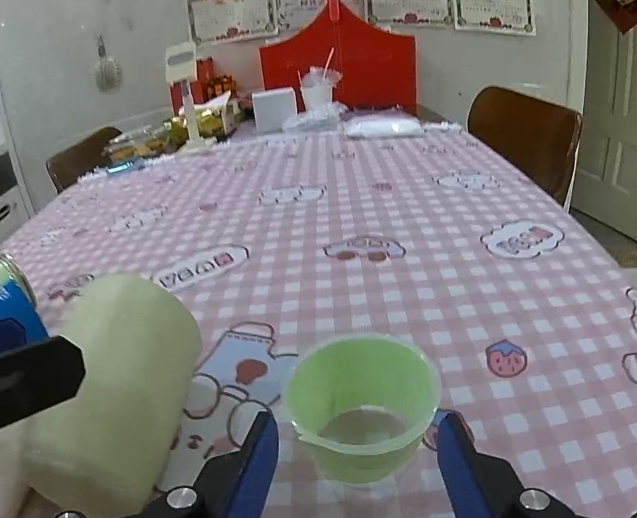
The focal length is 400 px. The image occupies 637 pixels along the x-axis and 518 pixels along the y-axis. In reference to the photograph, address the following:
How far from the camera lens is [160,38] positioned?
3.663 ft

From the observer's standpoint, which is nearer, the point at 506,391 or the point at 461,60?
the point at 506,391

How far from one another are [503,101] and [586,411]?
832mm

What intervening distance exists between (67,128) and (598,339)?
1.62 m

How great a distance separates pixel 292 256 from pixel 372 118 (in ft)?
1.59

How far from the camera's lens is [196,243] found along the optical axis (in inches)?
15.72

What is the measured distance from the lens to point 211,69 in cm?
114.7

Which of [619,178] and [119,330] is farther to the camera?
[619,178]

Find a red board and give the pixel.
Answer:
(337,65)

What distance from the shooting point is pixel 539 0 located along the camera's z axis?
1.00 metres

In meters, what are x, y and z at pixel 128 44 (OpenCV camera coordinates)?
(-0.643, -0.744, 1.117)

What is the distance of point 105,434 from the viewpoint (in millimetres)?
131

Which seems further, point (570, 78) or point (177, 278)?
point (570, 78)

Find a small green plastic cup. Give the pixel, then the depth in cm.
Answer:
(363, 412), 19.5 cm

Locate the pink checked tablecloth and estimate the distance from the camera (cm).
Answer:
[422, 235], 35.9 cm

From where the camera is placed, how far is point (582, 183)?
1.98 m

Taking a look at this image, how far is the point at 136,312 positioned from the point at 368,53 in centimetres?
99.5

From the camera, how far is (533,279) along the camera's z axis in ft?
0.92

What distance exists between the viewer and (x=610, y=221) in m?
1.86

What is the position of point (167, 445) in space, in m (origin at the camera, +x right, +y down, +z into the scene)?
(-0.071, 0.082, 0.162)
